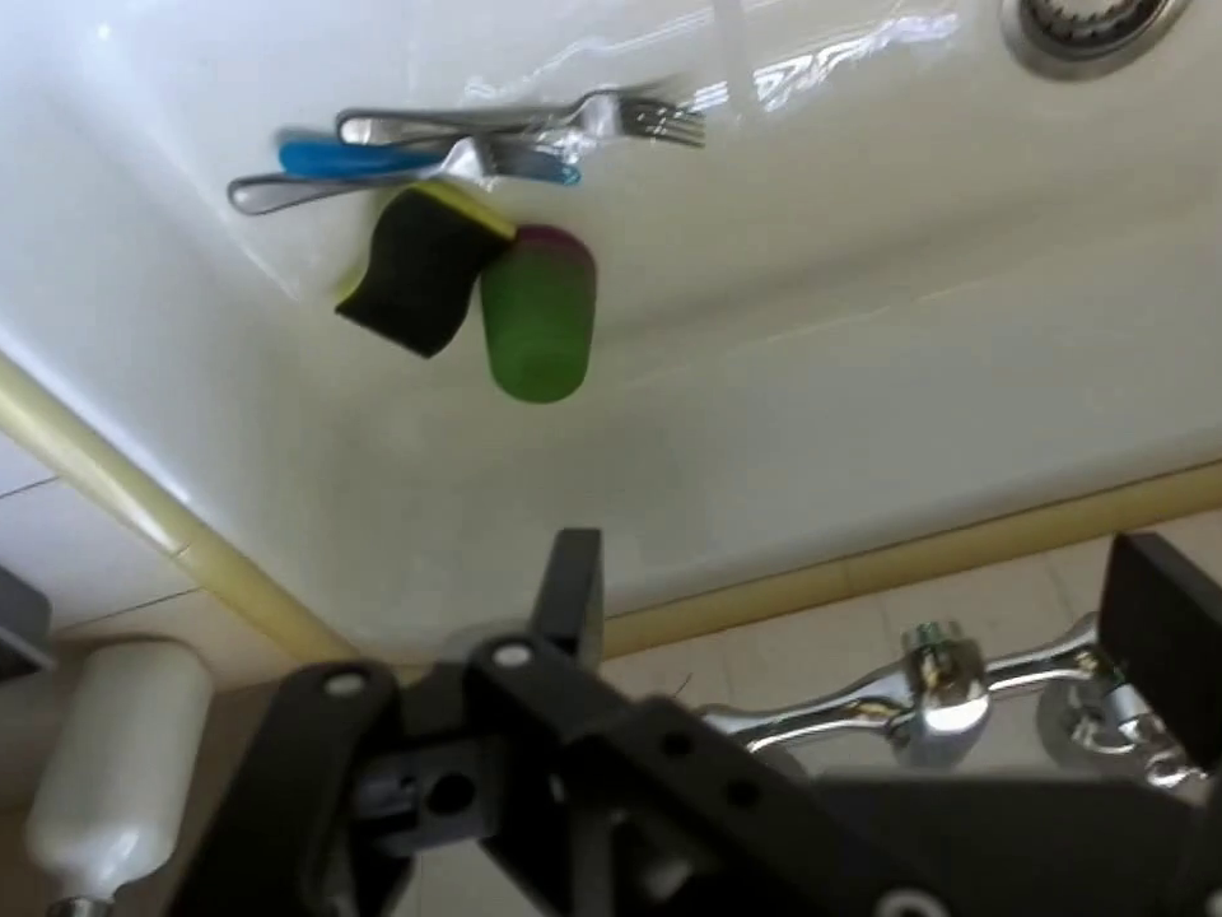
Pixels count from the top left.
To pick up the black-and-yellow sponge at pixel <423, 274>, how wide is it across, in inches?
2.8 in
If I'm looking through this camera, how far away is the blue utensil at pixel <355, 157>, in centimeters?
54.3 cm
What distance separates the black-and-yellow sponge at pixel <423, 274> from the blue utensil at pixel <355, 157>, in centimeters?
8.2 cm
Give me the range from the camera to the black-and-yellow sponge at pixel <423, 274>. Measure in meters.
0.597 m
